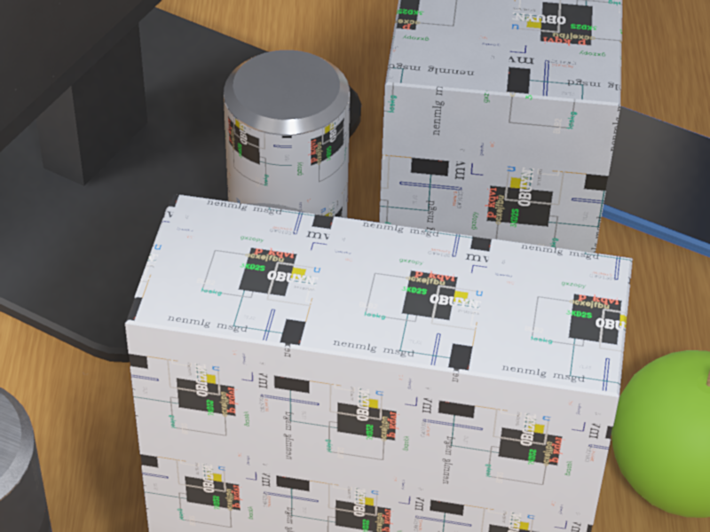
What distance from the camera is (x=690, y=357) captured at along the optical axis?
0.733m

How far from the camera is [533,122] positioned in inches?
26.85

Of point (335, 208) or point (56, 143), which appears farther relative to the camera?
point (56, 143)

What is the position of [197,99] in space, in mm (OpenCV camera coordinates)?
(-82, -87, 917)

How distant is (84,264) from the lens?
0.834m

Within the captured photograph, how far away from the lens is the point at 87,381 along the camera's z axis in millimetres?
798

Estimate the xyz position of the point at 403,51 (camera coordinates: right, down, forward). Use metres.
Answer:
(0.019, -0.084, 0.689)

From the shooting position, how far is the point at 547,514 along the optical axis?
22.99 inches

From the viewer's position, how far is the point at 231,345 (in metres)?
0.550

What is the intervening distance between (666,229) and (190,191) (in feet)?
0.771

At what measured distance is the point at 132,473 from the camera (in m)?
0.763

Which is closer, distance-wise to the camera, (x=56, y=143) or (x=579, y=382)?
(x=579, y=382)

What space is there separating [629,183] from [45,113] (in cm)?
29.1

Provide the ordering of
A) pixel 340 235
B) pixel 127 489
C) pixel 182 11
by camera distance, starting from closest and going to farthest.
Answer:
pixel 340 235 → pixel 127 489 → pixel 182 11

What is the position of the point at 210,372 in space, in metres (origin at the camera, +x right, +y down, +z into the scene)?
(-0.046, 0.034, 0.561)

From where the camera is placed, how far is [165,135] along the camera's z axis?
2.945ft

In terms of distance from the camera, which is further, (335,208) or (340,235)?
(335,208)

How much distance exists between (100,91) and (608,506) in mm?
313

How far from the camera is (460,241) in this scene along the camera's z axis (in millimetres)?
577

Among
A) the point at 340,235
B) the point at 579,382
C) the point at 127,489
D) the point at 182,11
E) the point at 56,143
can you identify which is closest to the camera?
the point at 579,382

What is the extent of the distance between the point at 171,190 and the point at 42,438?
15.5 centimetres

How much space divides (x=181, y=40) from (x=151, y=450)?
0.399 metres

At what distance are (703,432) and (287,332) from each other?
23.2 cm
